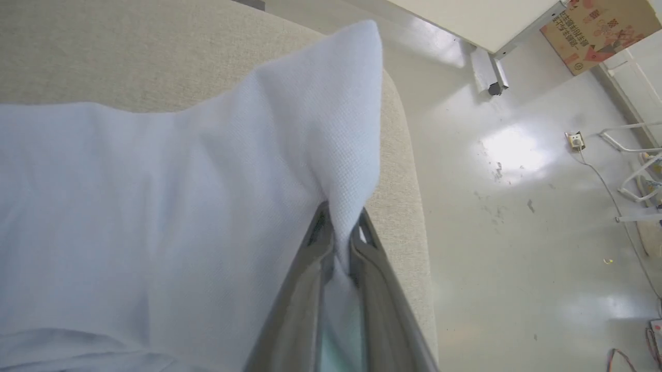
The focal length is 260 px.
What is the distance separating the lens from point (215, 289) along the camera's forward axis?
0.384 ft

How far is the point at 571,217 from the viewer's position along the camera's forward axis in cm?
117.7

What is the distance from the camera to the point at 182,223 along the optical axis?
12.3cm

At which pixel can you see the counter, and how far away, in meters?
[104, 51], 0.187 meters

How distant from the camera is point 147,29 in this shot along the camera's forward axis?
210mm

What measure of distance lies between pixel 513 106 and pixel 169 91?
1.523 m

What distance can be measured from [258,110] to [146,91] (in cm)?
13.9

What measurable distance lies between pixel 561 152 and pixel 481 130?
2.127 feet

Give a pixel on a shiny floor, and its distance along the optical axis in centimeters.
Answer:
[517,207], 102.8 centimeters

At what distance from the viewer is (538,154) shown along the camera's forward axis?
1219mm

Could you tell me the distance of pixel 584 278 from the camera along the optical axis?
1081 mm

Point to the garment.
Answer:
(155, 207)

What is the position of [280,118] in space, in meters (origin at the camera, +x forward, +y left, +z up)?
(0.114, 0.023, 0.030)

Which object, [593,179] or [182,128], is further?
[593,179]

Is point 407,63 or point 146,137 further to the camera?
point 407,63

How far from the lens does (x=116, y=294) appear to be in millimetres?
121

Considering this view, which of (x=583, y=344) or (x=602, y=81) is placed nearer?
(x=583, y=344)

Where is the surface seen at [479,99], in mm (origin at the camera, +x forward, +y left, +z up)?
(1148, -669, 387)

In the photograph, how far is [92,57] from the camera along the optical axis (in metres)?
0.183

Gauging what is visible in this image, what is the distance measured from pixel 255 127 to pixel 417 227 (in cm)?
23.7
